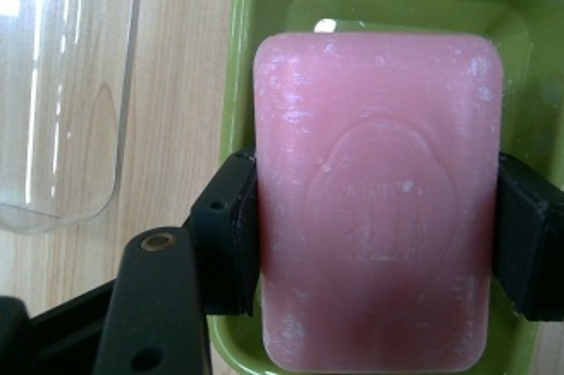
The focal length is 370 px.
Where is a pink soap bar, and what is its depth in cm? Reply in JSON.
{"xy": [379, 195], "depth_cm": 6.8}
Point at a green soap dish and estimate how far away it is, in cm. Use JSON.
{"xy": [415, 6], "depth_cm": 11.9}
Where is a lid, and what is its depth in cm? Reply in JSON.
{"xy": [45, 92], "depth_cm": 15.3}
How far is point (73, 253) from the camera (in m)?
0.160
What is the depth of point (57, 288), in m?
0.164
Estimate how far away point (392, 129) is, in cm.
6.7
